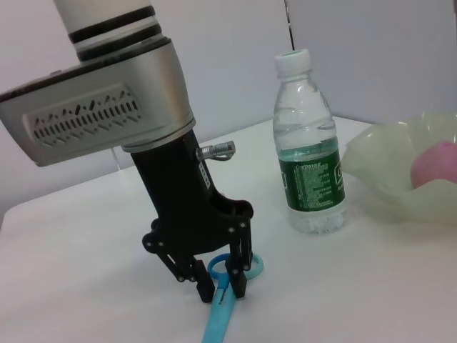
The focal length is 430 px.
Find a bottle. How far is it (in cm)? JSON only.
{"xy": [303, 124], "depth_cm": 39.8}
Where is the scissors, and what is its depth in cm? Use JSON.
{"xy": [224, 298], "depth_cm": 36.6}
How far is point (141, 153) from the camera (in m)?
0.290
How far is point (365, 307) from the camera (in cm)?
32.9
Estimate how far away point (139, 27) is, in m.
0.252
